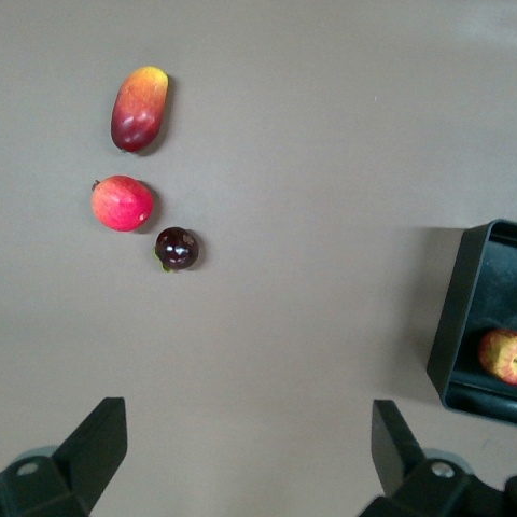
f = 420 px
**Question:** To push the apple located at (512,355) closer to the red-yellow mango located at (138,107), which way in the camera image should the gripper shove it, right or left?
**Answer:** Left.

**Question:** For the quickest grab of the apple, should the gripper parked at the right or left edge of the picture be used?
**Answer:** Right.

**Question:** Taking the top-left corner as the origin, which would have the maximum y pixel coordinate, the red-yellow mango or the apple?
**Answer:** The apple.

